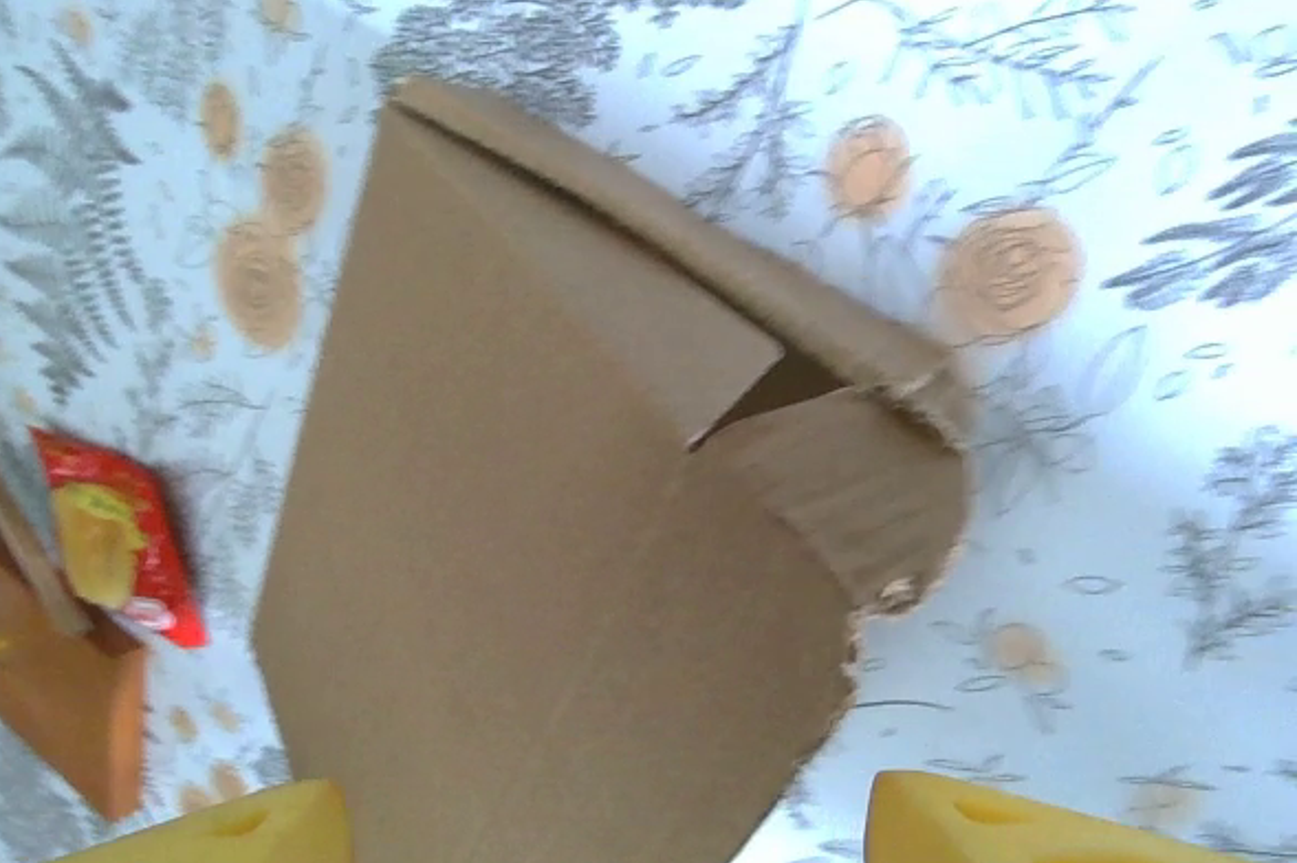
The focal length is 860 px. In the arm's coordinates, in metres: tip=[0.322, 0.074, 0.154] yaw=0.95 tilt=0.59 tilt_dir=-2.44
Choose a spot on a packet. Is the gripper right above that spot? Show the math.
Packet: at (109, 531)
Spot straight below the gripper: (919, 486)
Gap right in the picture ≈ -0.339 m
Gap up in the picture ≈ -0.066 m
Picture right, in the arm's axes = (cos(yaw), sin(yaw)) = (cos(0.95), sin(0.95)) = (0.582, 0.813)
Picture up, in the arm's axes = (-sin(yaw), cos(yaw)) = (-0.813, 0.582)
Move = gap right × picture right + gap up × picture up = -0.339 × (0.582, 0.813) + (-0.066) × (-0.813, 0.582) = (-0.144, -0.314) m
Goal = tip + move = (0.322, 0.074) + (-0.144, -0.314) = (0.178, -0.240) m
Length of the move = √((-0.144)² + (-0.314)²) = 0.345 m
Lined up (within 0.02 m)? 0.345 ≥ 0.02, so no
